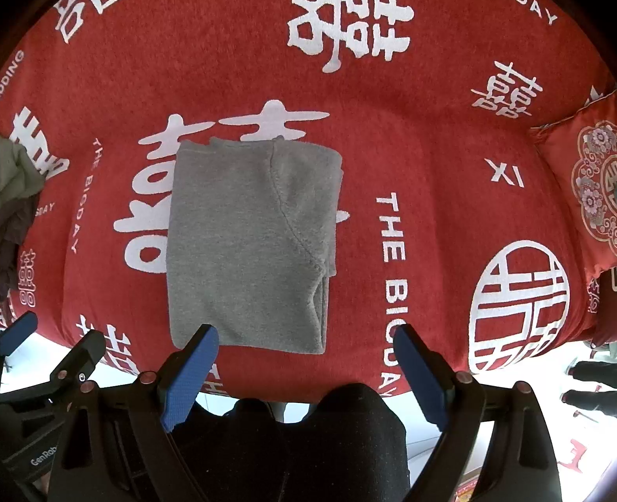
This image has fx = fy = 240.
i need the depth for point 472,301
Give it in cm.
32.0 cm
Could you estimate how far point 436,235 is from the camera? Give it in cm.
34.7 cm
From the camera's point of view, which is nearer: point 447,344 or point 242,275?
point 242,275
